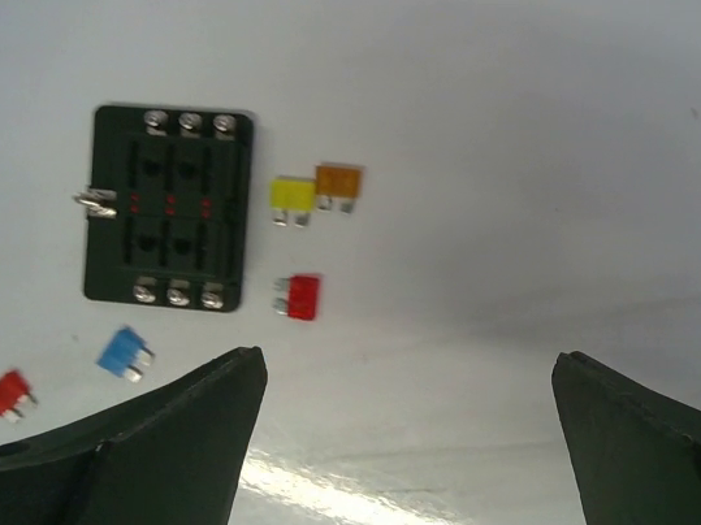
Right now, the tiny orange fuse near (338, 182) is 0.099 m from the gripper tips.
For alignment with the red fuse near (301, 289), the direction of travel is left.
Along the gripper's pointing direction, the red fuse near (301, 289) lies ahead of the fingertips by 0.062 m.
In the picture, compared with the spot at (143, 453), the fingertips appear higher.
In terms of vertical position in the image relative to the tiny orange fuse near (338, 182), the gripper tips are further down.
